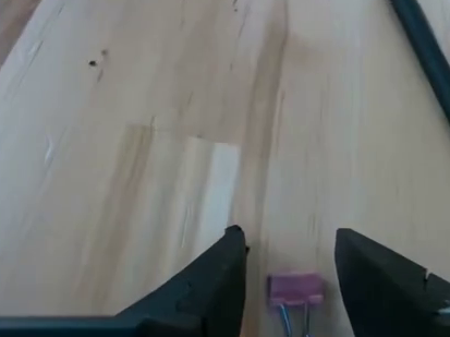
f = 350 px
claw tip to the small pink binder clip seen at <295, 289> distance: 0.5 in
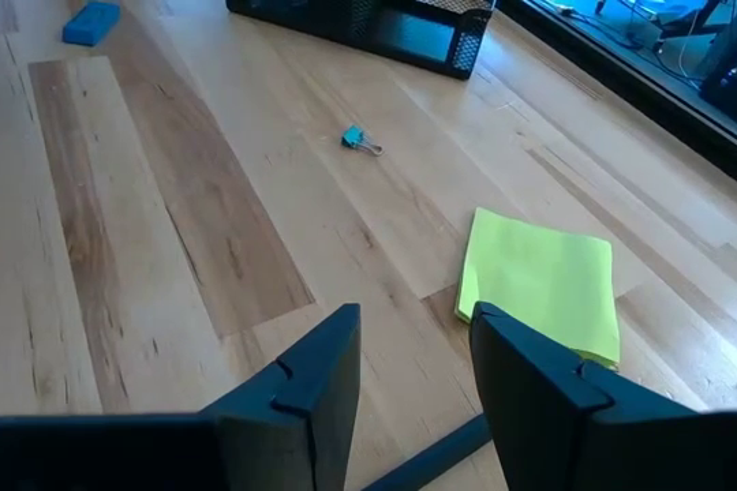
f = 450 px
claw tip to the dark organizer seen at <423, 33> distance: 13.2 in
